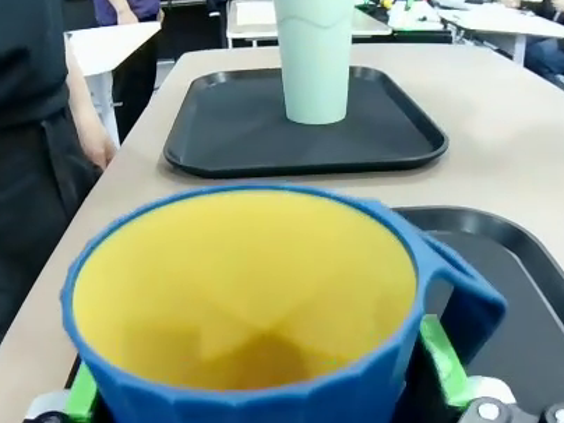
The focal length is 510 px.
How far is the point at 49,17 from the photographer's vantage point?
335 mm

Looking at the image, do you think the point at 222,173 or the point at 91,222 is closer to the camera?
the point at 91,222

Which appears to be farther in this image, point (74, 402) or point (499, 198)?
point (499, 198)

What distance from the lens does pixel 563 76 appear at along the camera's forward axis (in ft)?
6.777

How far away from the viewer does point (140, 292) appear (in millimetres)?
125

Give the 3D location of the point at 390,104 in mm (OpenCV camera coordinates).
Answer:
(130, -128, 587)

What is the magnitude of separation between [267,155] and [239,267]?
12.52 inches

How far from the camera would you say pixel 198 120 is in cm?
54.3

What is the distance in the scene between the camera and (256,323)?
0.148 metres

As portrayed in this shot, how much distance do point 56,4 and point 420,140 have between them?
0.352m

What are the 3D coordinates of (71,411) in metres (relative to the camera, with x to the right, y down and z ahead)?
(-0.045, 0.043, 0.097)

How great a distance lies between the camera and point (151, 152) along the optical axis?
18.79 inches

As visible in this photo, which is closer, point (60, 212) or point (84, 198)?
point (60, 212)

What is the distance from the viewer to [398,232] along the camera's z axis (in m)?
0.120

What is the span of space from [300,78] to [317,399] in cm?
46.4

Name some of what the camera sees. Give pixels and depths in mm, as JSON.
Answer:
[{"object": "cup", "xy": [256, 411], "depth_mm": 77}]

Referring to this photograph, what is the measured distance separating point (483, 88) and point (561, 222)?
364 mm

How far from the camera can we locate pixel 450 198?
1.245 ft
